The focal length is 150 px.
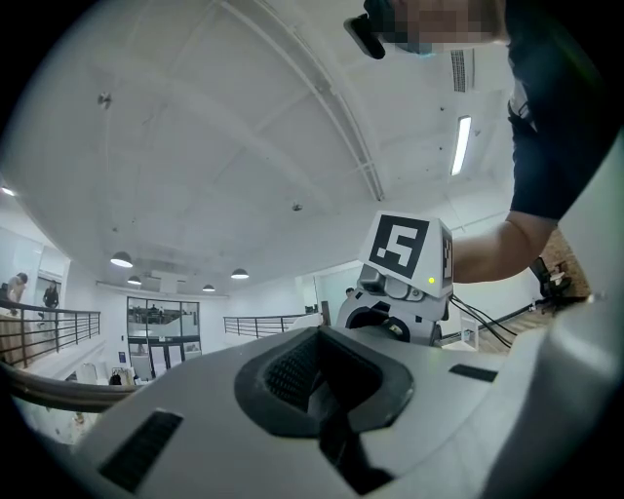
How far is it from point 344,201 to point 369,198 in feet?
2.078

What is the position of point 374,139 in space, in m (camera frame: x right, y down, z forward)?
(0.939, -1.701, 1.843)

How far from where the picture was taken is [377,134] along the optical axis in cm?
185.9

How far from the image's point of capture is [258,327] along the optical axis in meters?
5.105

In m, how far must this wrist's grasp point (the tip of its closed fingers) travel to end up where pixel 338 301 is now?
5.546

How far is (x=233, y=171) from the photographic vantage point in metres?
2.265

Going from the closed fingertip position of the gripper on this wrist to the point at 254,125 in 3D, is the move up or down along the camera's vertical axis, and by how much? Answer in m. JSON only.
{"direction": "up", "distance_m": 1.827}

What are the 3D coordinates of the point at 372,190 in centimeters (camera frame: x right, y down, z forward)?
(132.6, -134.5, 302.1)

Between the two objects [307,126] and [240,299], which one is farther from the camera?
[240,299]

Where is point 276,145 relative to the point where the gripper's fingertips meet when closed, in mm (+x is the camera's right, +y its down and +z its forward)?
(-593, -1716, 1891)

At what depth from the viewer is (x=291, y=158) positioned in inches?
89.67

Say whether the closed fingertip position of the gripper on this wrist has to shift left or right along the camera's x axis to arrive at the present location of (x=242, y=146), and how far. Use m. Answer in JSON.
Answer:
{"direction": "left", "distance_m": 1.113}

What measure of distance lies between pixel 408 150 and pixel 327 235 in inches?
104.94

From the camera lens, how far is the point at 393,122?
1.619 metres

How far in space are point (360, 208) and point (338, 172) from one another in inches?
47.05

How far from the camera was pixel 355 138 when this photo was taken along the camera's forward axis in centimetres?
191.0

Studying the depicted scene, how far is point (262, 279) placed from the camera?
4900mm

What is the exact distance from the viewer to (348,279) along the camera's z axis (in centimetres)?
523.9

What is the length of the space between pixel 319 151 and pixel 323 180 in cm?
71.8

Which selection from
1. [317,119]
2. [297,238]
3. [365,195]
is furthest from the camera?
[297,238]

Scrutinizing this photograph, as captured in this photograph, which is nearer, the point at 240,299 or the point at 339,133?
the point at 339,133

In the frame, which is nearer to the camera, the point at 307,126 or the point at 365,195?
the point at 307,126

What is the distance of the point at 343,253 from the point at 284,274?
6.405ft

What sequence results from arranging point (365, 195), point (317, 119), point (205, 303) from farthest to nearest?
point (205, 303) > point (365, 195) > point (317, 119)

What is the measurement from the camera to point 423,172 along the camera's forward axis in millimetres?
2546

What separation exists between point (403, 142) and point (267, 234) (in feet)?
13.791

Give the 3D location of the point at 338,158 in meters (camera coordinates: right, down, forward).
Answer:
(0.454, -1.660, 2.368)
